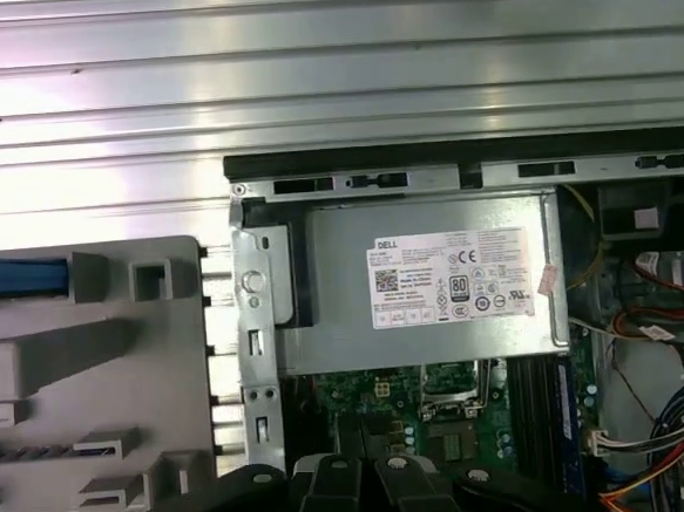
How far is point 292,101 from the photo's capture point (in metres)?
0.383

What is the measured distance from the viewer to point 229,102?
1.250 ft

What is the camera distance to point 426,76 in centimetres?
38.9

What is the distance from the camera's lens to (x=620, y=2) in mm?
399

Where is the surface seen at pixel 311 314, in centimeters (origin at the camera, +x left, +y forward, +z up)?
(1.4, 21.6, -2.7)

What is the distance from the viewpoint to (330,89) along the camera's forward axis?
385 millimetres

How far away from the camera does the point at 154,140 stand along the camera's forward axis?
37.7cm

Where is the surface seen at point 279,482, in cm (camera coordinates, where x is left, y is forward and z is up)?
(1.4, 10.5, -5.1)

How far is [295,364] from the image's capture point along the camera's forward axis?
0.708 feet

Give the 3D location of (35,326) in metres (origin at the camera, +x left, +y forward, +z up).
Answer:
(0.241, 0.357, -0.055)

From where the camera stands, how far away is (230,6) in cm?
38.4

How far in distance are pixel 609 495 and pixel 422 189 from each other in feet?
0.924

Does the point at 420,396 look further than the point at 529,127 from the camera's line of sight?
No

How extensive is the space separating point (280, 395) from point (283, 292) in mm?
46

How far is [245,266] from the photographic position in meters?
0.204

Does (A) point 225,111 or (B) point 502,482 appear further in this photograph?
(A) point 225,111

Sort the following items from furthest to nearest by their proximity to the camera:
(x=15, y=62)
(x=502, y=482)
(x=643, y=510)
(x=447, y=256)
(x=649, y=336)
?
(x=15, y=62) > (x=643, y=510) > (x=649, y=336) > (x=447, y=256) > (x=502, y=482)

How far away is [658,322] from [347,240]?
0.738 feet

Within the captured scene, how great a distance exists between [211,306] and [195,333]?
2.5cm

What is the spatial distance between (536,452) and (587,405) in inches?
2.07

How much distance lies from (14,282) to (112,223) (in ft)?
0.362

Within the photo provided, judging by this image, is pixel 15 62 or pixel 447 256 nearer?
pixel 447 256

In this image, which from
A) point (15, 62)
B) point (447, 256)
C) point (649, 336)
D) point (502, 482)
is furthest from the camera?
point (15, 62)
